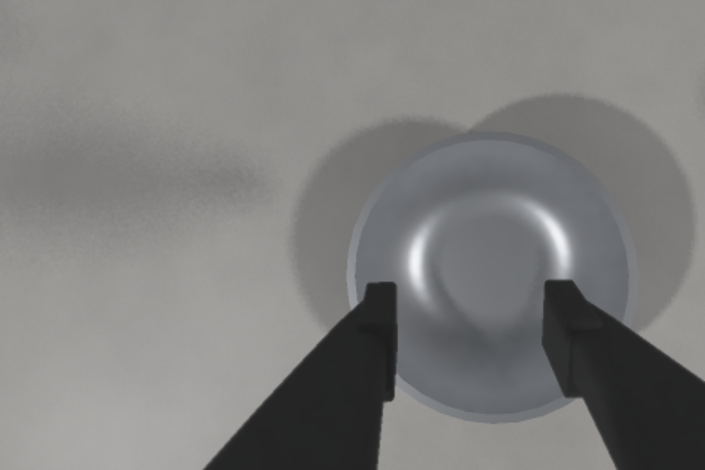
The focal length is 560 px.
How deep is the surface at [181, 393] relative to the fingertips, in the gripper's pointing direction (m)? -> approximately 0.113 m
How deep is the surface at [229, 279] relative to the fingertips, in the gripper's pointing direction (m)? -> approximately 0.121 m
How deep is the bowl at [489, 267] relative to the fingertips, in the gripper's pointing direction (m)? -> approximately 0.102 m
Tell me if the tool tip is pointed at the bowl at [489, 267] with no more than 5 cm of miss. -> yes
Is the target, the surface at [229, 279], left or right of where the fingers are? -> left
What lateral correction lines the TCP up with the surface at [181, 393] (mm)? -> 109 mm to the left
